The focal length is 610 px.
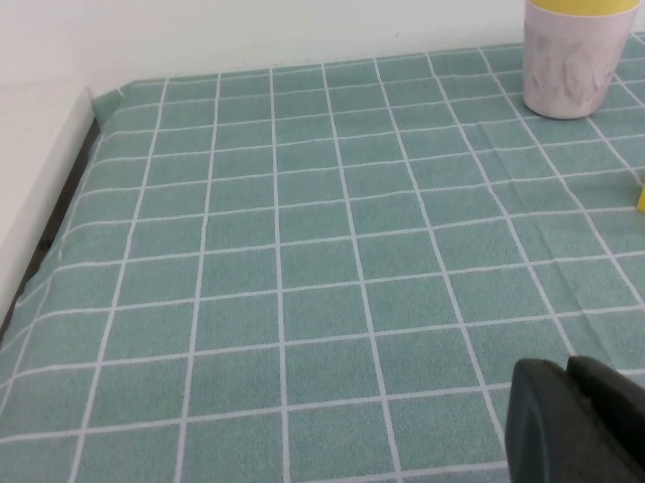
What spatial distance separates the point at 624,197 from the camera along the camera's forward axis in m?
0.41

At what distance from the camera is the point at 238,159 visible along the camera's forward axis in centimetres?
48.4

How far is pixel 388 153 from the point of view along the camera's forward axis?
1.556 feet

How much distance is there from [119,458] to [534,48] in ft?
1.30

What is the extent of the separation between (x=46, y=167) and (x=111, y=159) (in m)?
0.05

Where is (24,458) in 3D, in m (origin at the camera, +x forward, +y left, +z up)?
(0.295, 0.143, -0.101)

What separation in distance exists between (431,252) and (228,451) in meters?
0.17

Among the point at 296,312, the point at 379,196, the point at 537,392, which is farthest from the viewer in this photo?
the point at 379,196

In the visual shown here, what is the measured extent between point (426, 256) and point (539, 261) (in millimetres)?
67

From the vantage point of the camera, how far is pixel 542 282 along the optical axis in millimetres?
357

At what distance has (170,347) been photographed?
0.34 meters

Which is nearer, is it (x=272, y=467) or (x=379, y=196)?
(x=272, y=467)

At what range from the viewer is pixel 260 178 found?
0.46 metres

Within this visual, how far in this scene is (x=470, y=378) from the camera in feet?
1.02

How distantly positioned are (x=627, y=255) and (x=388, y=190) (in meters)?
0.16

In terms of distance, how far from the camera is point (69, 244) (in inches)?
16.43

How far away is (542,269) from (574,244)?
33 millimetres

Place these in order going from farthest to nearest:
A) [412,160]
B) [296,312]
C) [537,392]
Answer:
[412,160] → [296,312] → [537,392]

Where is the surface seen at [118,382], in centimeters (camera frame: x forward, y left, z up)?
(32.5, 10.8, -7.1)

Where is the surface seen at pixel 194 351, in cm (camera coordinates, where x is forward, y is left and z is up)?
(33.8, 7.2, -5.7)

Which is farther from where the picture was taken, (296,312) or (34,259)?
(34,259)

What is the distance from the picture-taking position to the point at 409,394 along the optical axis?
30.6cm

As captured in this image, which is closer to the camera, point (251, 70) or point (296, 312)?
point (296, 312)
